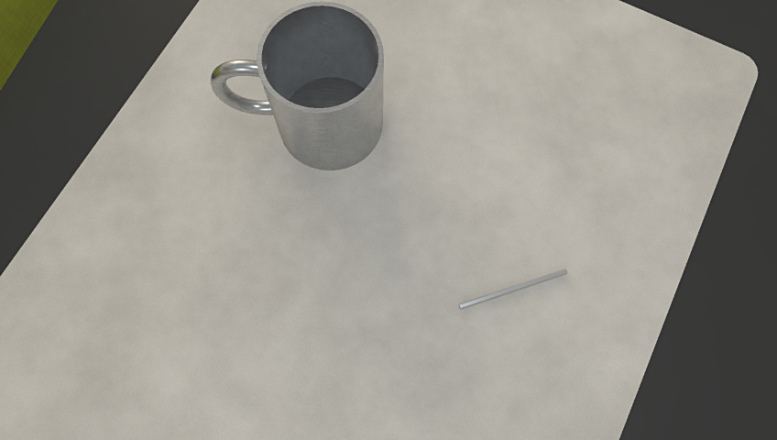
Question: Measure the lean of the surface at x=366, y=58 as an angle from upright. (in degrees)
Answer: 0

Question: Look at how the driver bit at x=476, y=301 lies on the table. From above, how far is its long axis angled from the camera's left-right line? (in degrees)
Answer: 19

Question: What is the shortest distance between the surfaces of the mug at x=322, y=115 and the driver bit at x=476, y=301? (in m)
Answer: 0.123

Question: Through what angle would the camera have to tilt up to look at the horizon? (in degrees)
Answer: 73

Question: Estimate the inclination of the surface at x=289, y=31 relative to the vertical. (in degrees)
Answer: 0

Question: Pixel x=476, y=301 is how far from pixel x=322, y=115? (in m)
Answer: 0.160

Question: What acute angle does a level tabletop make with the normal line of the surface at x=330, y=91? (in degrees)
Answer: 90

